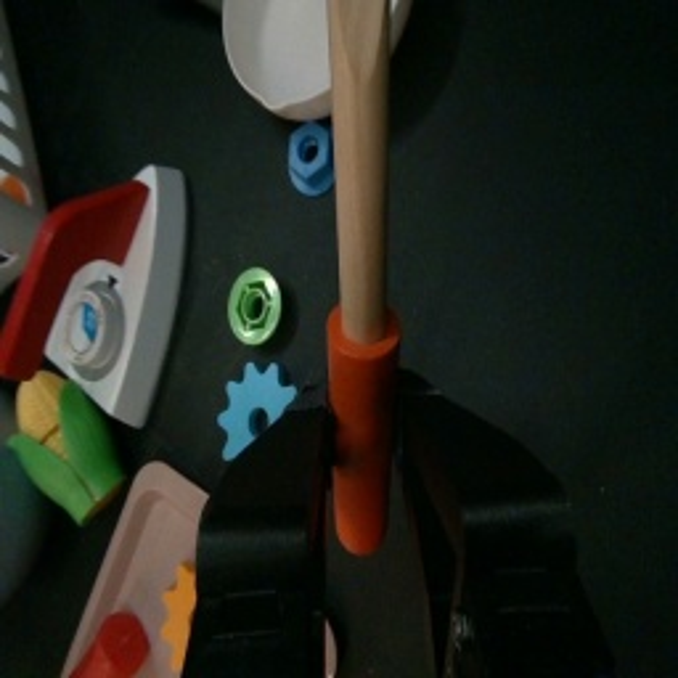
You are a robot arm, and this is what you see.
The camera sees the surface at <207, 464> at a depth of 9 in.
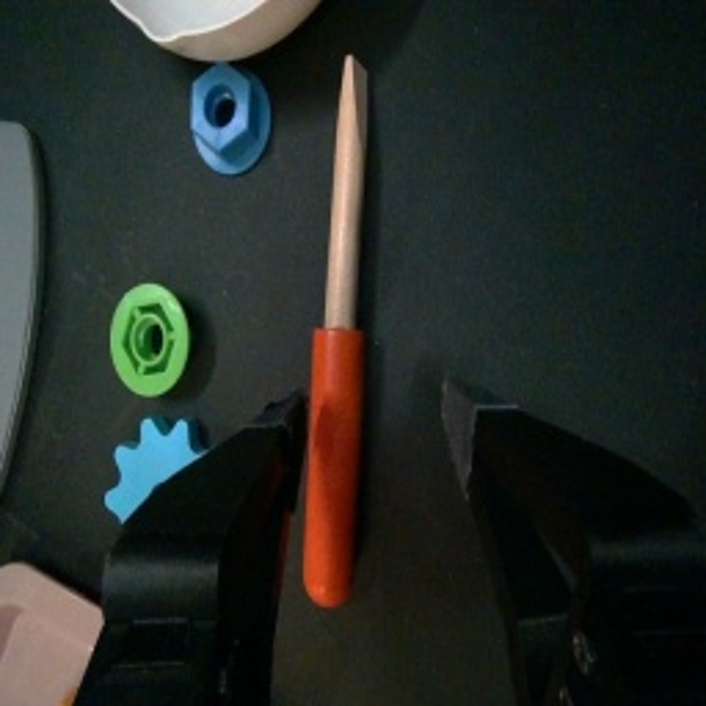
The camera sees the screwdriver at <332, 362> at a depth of 6 in.
